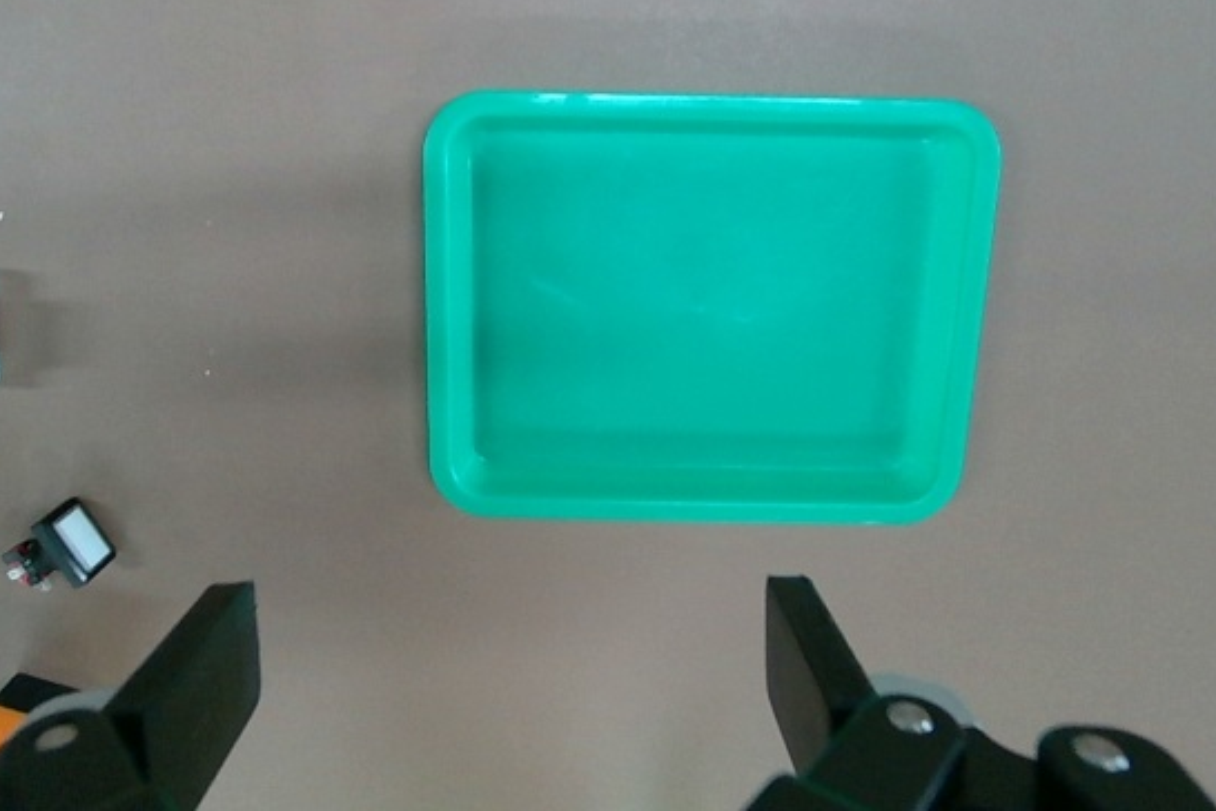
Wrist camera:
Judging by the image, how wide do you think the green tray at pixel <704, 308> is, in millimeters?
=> Around 328 mm across.
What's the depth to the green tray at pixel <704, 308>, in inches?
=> The green tray at pixel <704, 308> sits about 21.2 in away.
